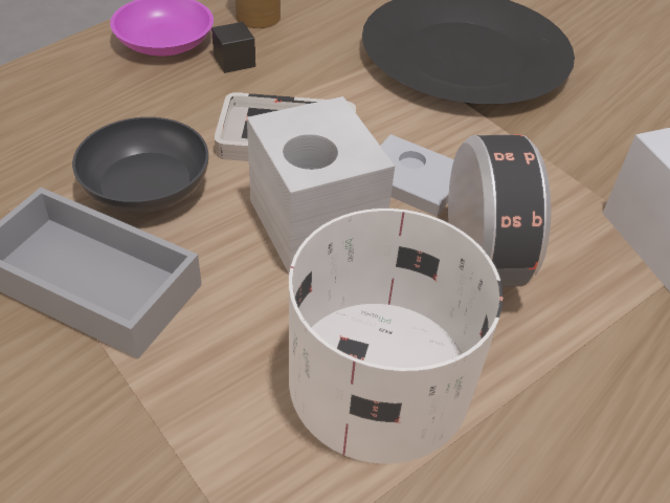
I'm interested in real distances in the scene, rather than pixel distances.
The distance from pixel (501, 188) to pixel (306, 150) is 12 cm.
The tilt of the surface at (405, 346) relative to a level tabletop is 0°.
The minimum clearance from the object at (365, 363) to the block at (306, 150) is 4 cm.
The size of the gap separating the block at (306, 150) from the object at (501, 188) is 4 cm.
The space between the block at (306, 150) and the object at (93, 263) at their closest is 5 cm.
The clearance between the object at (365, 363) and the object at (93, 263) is 7 cm.
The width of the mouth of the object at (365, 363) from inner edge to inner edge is 9 cm.
